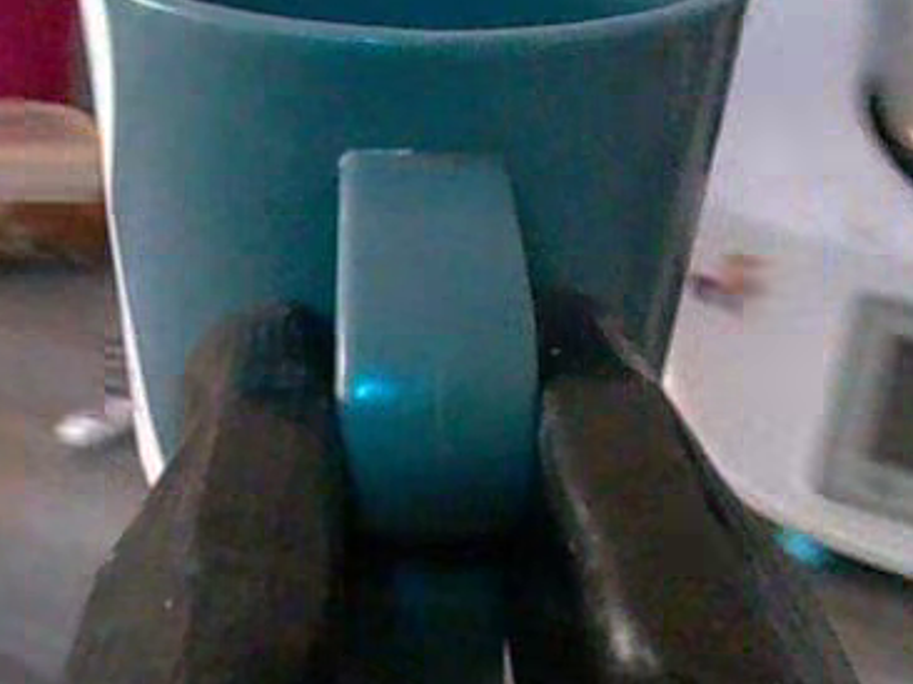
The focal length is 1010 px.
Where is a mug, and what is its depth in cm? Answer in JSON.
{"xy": [402, 108], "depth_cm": 9.0}
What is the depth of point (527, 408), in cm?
7.1
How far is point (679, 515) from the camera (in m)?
0.062
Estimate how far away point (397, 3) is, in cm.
16.9
